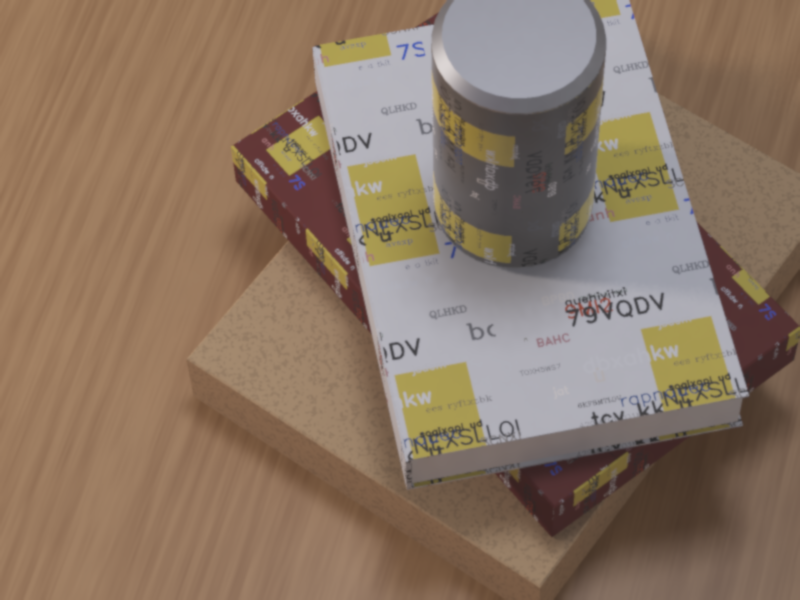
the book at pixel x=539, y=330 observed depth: 105.0 cm
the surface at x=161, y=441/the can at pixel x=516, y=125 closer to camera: The can at pixel x=516, y=125
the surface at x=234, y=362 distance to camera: 111.0 cm
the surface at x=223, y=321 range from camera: 112.0 cm
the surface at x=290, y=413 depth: 109.8 cm
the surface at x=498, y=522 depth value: 107.1 cm
